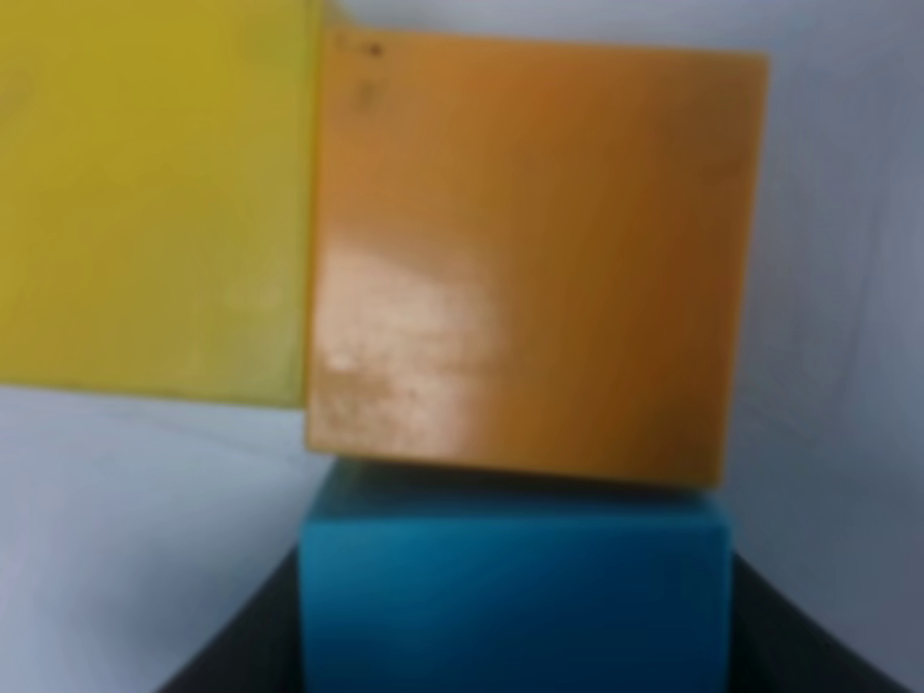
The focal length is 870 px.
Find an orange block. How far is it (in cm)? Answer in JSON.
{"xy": [526, 259], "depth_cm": 9.0}
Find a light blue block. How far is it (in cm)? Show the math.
Pixel: (513, 592)
Edge pixels: (298, 576), (731, 576)
Size in the image = 731 - 298 = 433 px
Physical size ≈ 4.5 cm
Depth = focal length * physical size / size in the image = 870 * 4.5 / 433 = 9.0 cm
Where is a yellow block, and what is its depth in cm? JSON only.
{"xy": [152, 195], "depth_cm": 9.1}
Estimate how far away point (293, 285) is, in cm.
9.1
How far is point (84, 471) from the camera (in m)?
0.125
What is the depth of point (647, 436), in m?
0.092
